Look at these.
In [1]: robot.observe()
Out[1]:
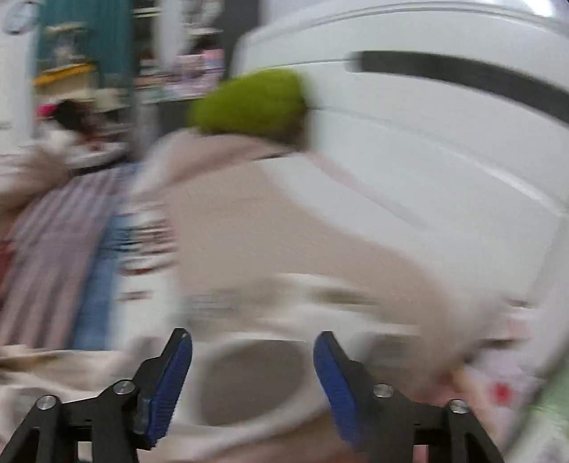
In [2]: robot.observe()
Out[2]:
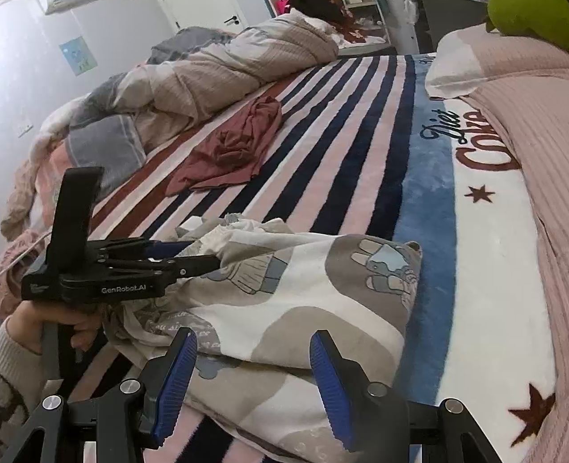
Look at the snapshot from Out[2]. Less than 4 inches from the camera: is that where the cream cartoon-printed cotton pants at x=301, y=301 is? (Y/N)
N
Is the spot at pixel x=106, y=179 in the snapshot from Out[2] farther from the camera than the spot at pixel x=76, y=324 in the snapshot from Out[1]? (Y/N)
Y
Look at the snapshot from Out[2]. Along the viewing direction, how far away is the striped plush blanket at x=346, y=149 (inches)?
16.4 inches
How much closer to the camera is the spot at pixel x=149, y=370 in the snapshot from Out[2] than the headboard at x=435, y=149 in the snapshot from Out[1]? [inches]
13.1 inches
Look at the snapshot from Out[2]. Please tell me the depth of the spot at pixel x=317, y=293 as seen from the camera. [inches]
7.0 inches
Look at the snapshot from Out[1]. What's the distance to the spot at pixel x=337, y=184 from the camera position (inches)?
23.3 inches
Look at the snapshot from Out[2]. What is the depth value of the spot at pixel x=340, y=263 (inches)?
7.4 inches
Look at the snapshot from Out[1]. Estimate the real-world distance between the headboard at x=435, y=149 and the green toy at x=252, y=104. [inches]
17.9 inches
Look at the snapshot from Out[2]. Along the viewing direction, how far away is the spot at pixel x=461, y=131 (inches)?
14.8 inches
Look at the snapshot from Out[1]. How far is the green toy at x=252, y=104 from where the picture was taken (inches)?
25.8 inches
